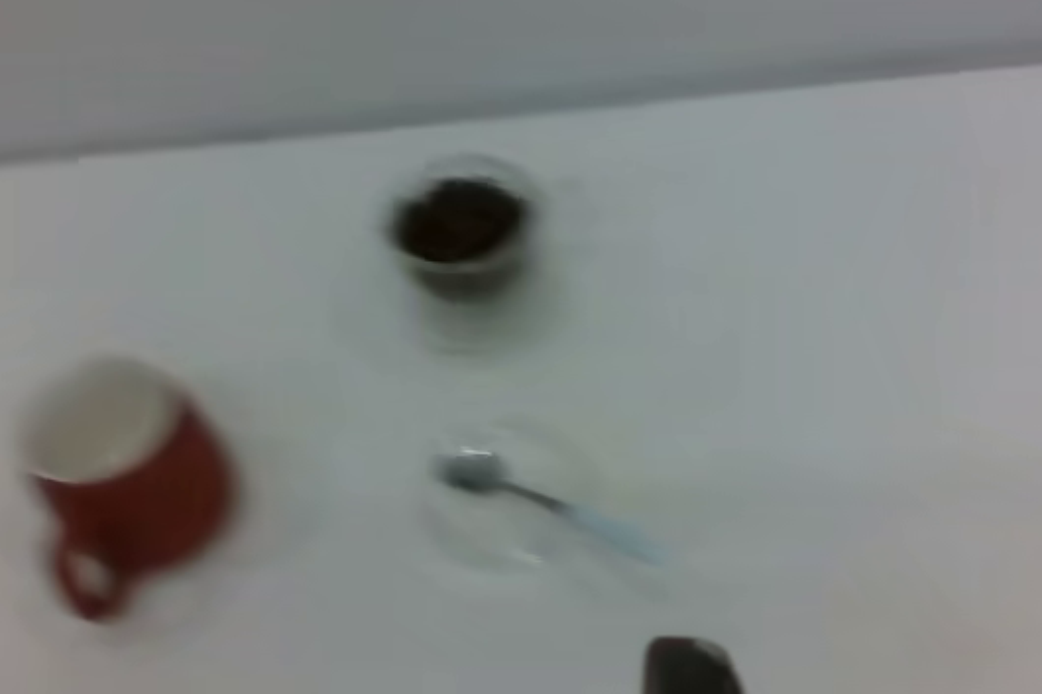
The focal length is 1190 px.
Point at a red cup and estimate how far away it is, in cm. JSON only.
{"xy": [126, 461], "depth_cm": 56.0}
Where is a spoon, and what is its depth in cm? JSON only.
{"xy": [470, 470], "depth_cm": 61.1}
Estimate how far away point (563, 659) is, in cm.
54.3
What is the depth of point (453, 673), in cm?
54.9
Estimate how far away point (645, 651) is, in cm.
53.6
